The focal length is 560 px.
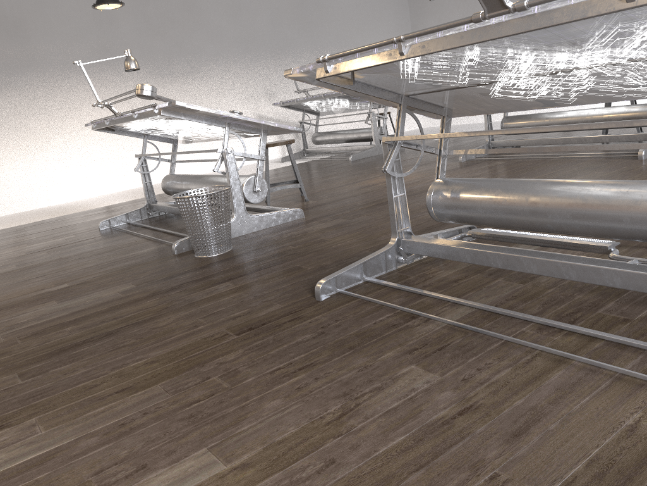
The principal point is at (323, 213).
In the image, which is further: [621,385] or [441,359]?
[441,359]

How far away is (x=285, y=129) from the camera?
3.71 metres

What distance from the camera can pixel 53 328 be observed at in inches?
94.3

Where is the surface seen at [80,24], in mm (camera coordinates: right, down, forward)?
(-3347, -2596, 7710)

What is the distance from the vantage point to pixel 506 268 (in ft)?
6.63

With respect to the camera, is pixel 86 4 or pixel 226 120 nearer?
pixel 226 120

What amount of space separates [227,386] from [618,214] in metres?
1.32

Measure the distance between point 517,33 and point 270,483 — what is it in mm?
1186

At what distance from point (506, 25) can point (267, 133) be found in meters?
2.72

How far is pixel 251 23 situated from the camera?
9252 millimetres

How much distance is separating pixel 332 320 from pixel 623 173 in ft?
9.06

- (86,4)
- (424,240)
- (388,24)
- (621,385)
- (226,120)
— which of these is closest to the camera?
(621,385)

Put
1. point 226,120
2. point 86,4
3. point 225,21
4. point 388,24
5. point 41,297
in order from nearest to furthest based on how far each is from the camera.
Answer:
point 41,297 < point 226,120 < point 86,4 < point 225,21 < point 388,24

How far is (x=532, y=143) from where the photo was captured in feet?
17.7

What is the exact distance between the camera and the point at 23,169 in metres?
7.41

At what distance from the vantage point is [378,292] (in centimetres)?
221

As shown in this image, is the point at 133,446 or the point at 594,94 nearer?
the point at 133,446

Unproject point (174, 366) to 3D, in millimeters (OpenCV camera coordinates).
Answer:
(-486, 497, 1826)

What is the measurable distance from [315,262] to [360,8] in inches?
348

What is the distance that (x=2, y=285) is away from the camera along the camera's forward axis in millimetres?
3360

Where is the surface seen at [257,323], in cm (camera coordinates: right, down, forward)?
(-25, 41, 208)

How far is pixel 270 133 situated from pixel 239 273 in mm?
1462

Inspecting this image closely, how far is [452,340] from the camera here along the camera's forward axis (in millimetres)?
1695
